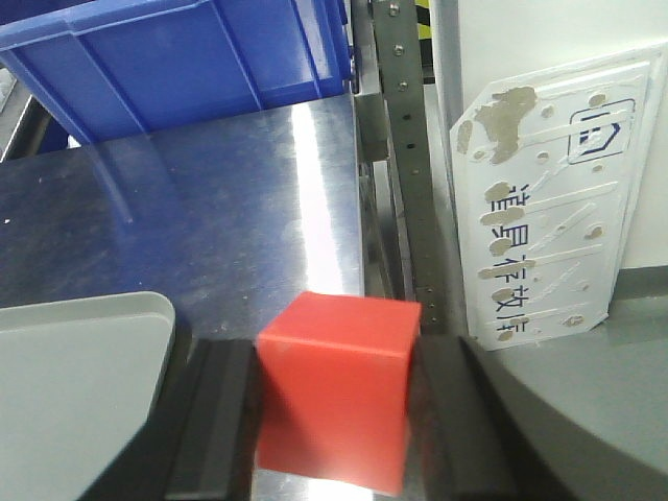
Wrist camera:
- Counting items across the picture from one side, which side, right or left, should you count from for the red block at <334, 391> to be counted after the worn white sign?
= right
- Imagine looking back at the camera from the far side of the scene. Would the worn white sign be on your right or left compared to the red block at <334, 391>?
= left
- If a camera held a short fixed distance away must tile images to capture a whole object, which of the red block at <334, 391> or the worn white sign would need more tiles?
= the worn white sign
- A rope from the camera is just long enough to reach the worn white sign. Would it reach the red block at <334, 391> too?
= yes
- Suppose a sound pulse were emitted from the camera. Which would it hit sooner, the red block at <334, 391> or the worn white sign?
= the red block
